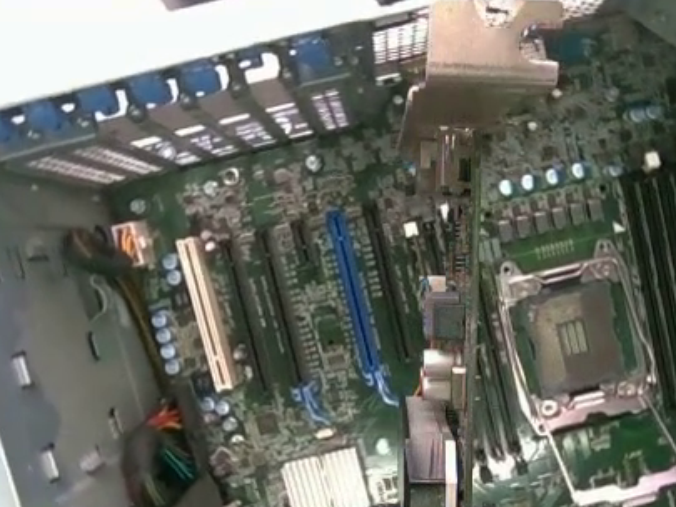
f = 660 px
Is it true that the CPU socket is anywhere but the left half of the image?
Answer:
Yes
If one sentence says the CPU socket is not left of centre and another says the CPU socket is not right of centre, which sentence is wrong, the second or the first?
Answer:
The second
